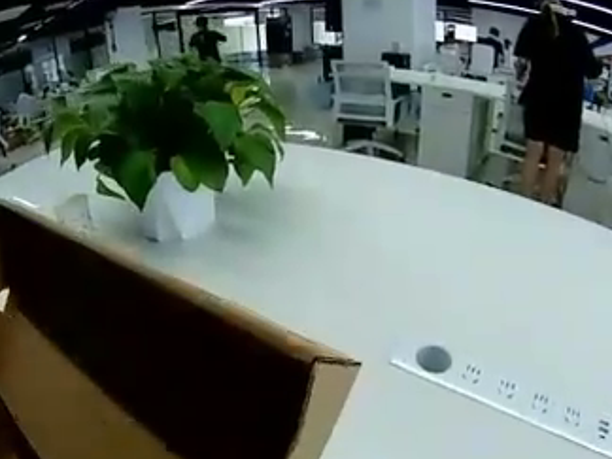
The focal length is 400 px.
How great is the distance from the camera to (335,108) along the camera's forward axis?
3206mm

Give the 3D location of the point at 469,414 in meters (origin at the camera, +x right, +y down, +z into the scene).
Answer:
(0.163, 0.171, 0.333)

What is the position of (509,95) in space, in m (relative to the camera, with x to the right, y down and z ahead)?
(1.454, -1.021, 2.513)

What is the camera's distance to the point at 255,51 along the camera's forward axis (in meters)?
5.982

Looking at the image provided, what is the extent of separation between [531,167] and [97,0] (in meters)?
6.560

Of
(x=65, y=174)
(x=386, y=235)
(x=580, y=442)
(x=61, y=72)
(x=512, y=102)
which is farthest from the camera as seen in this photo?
(x=61, y=72)

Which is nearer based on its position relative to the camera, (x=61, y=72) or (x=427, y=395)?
(x=427, y=395)

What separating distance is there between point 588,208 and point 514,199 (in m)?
2.154

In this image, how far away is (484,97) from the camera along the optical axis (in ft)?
8.668

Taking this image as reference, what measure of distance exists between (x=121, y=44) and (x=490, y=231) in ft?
22.314

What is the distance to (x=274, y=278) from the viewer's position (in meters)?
0.540

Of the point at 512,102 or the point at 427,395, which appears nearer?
the point at 427,395

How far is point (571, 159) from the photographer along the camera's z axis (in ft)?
7.555

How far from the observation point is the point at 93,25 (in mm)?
5329

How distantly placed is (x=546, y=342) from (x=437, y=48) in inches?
223.74

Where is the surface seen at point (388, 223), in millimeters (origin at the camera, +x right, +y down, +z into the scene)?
(142, -12, 682)

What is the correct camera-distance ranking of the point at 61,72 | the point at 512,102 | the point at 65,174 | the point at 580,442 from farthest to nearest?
the point at 61,72
the point at 512,102
the point at 65,174
the point at 580,442

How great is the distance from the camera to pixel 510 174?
8.687 ft

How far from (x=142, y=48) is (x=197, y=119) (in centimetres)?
666.8

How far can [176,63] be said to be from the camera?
536 millimetres

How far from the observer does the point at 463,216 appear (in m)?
0.717

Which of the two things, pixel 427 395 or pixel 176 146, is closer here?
pixel 427 395

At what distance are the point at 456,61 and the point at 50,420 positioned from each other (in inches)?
222.49
